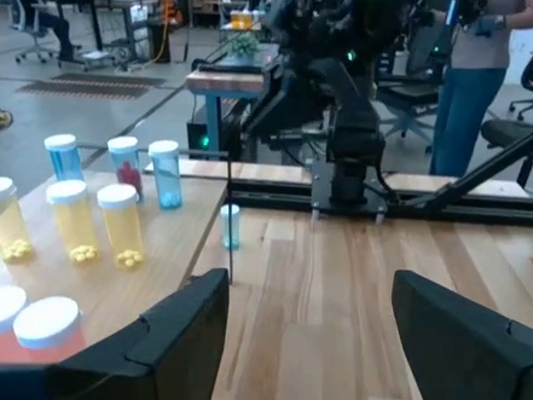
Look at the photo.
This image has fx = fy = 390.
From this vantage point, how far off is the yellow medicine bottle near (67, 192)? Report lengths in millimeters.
279 millimeters.
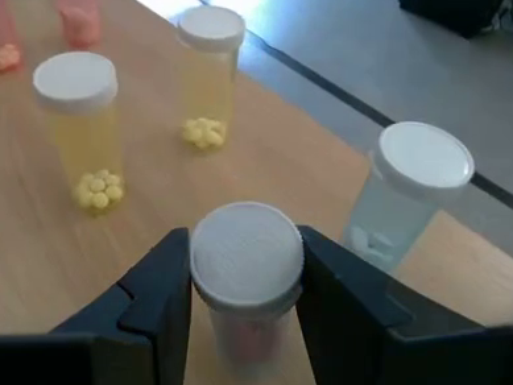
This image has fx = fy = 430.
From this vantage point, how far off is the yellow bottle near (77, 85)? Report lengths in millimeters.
135 millimeters.
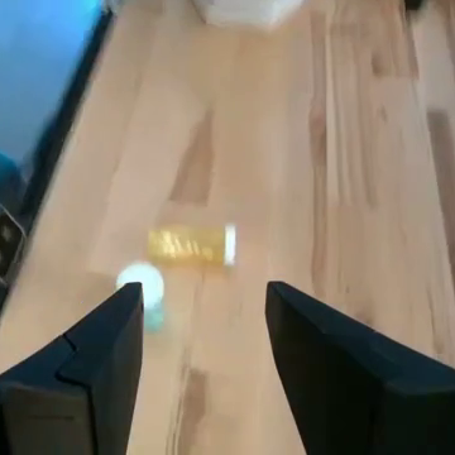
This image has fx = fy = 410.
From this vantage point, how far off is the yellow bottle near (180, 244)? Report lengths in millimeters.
313 millimeters.
